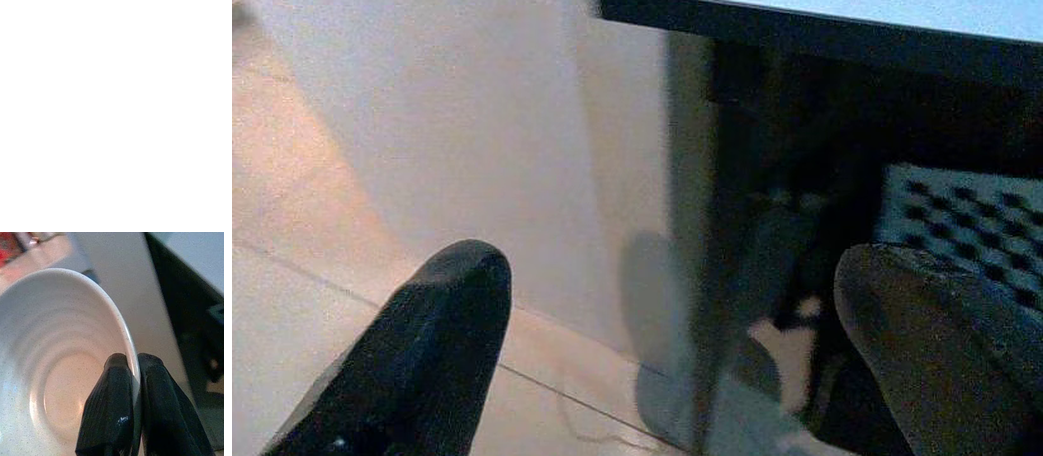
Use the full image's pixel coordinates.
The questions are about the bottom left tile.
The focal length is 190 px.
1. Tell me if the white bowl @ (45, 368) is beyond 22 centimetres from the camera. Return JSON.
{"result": false}
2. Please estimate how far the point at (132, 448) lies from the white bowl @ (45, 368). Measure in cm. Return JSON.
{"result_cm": 11.4}
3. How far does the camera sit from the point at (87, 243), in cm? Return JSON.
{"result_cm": 28.4}
